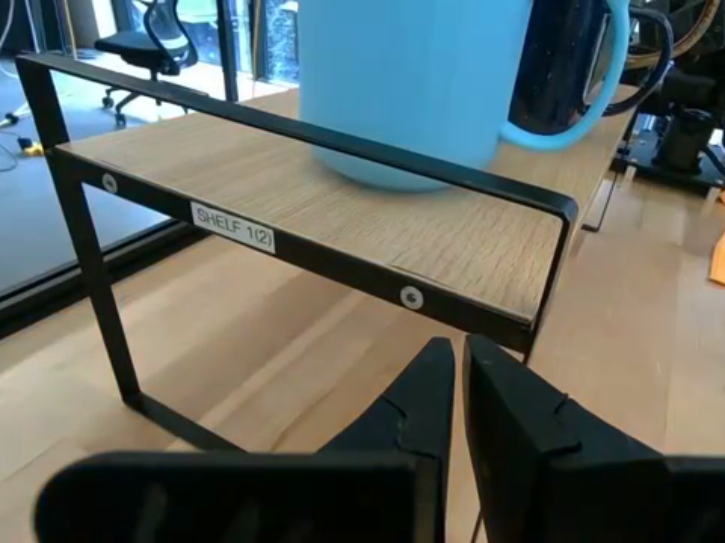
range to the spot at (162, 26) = 269.3 centimeters
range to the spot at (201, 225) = 18.1 centimeters
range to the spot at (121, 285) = 38.1 centimeters
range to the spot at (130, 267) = 39.5 centimeters
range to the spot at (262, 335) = 34.2 centimeters
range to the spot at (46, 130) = 20.3 centimeters
